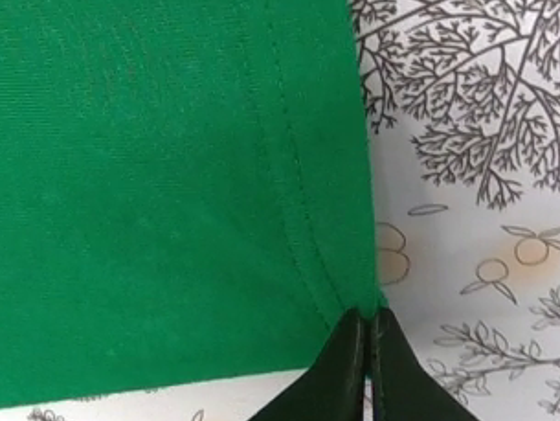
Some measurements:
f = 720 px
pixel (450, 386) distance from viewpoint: 16 cm
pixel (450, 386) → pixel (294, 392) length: 7 cm
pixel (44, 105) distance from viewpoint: 14 cm
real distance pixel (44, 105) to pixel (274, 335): 7 cm
